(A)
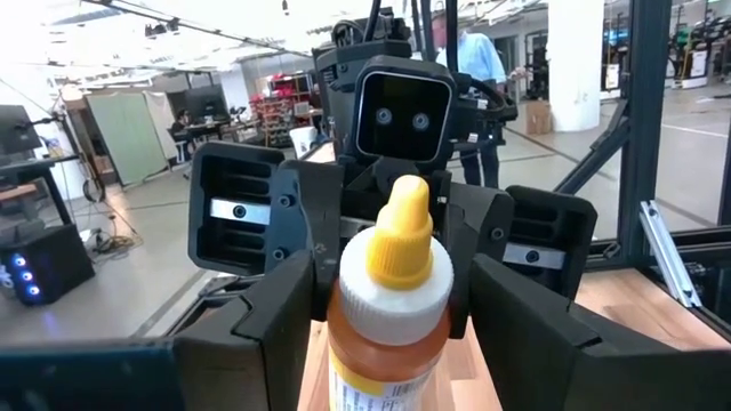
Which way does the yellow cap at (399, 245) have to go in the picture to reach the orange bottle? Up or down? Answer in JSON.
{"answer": "down"}
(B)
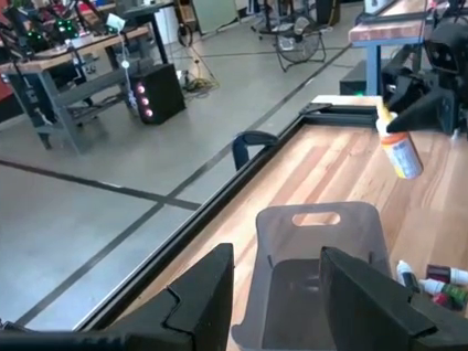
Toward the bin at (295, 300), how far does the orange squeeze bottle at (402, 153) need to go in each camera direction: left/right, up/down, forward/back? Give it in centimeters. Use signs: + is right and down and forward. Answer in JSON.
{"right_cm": -13.4, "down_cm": 17.2, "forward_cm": -2.3}
